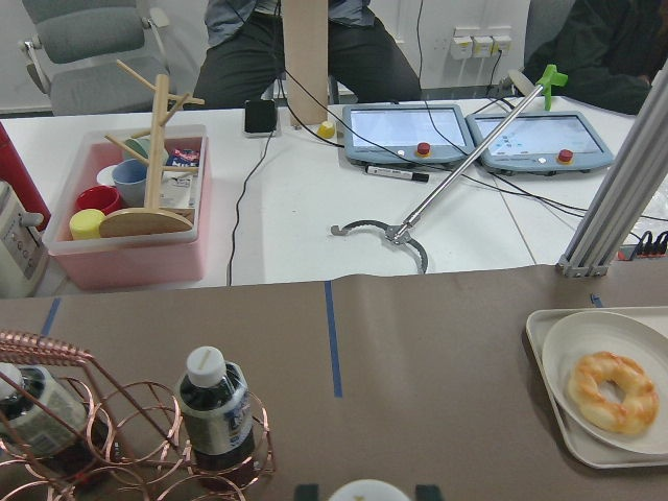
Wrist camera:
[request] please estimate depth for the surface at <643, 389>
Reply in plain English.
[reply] The distance between the lens and the surface at <643, 389> is 58.8 centimetres.
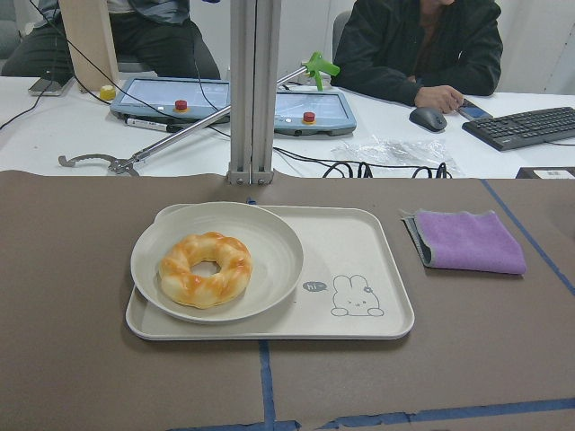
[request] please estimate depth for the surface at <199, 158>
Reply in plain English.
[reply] The distance between the lens and the surface at <199, 158> is 91.2 centimetres.
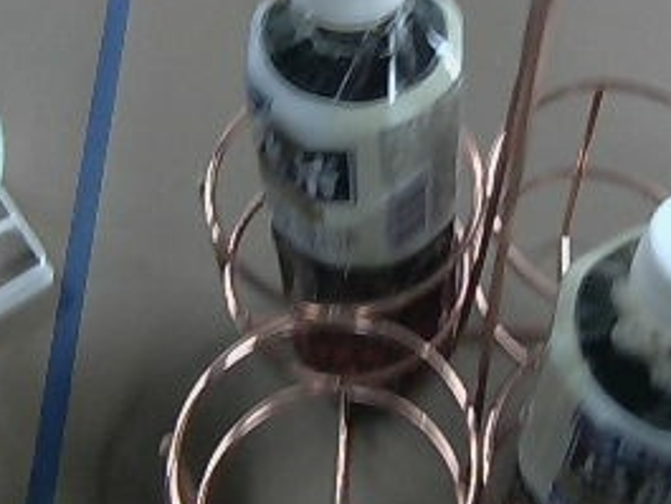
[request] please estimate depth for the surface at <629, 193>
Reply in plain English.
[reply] The distance between the lens and the surface at <629, 193> is 49.8 centimetres.
